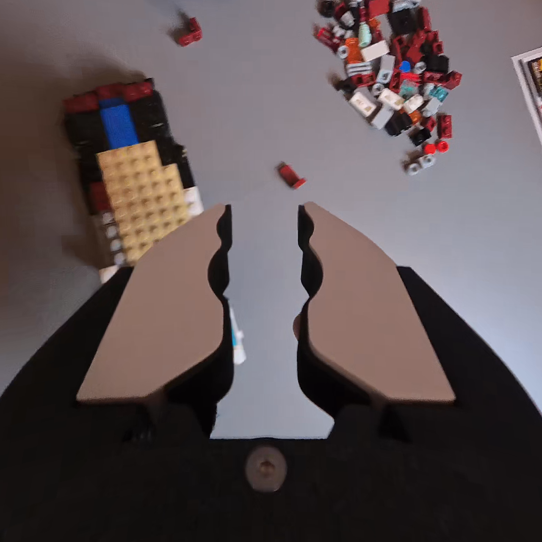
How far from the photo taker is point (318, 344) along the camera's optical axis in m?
0.075

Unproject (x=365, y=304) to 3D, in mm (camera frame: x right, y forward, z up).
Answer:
(23, 84, -7)

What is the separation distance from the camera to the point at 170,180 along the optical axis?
192 mm

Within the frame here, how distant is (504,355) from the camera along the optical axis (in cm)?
25.4

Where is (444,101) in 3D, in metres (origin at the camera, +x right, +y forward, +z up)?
(0.124, 0.232, 0.122)

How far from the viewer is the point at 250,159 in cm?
21.6

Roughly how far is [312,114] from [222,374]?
19.6 centimetres

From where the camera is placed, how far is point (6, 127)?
19.4 cm

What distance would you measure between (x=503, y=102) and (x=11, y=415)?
1.031ft

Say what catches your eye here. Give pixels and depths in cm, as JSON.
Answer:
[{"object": "small dark red brick", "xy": [291, 175], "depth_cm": 21.8}]

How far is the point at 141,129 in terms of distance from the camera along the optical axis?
186mm

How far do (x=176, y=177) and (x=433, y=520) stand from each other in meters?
0.184

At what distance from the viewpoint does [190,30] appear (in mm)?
203

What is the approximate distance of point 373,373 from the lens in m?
0.070

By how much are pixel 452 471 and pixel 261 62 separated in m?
0.232
